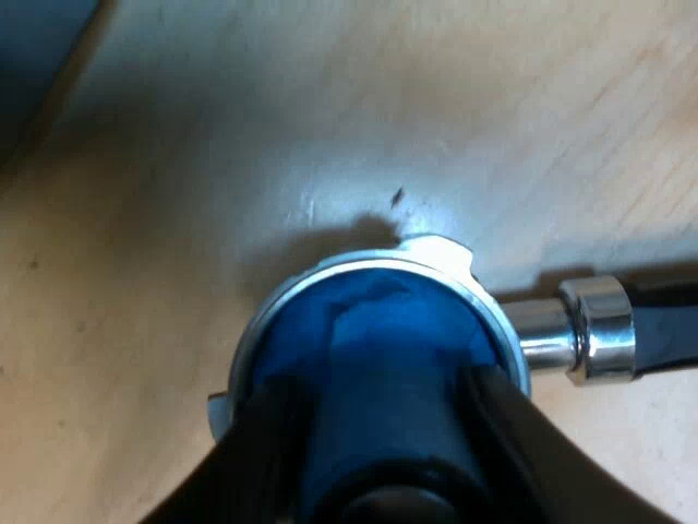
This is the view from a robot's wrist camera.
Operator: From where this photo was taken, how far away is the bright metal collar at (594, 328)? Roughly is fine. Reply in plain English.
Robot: Approximately 15 cm.
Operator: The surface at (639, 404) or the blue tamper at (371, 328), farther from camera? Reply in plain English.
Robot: The farther one is the surface at (639, 404).
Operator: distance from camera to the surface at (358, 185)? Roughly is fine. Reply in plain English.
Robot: Around 16 cm.
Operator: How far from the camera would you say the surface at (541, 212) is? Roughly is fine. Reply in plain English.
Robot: Close to 16 cm.
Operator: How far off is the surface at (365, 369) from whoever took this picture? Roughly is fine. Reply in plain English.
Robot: Around 10 cm.
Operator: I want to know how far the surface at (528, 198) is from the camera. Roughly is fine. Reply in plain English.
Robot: The camera is 16 cm from the surface at (528, 198).
